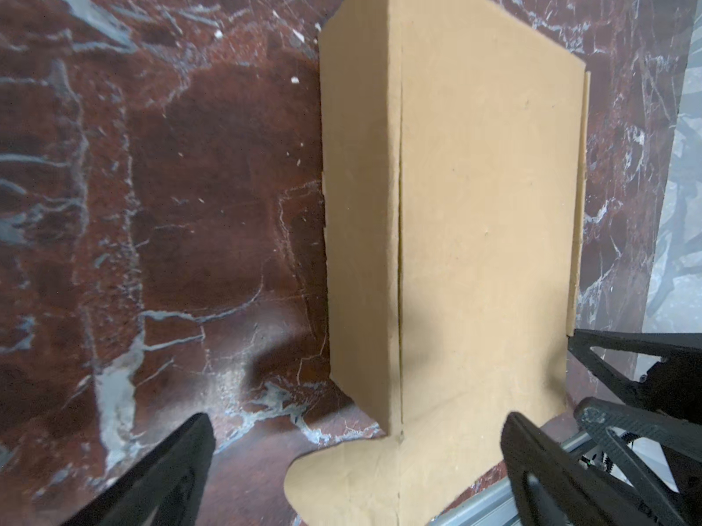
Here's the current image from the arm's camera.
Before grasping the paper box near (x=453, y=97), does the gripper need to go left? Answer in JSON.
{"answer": false}
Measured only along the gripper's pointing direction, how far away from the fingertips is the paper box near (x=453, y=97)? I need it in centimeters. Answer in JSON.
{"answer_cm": 6.4}
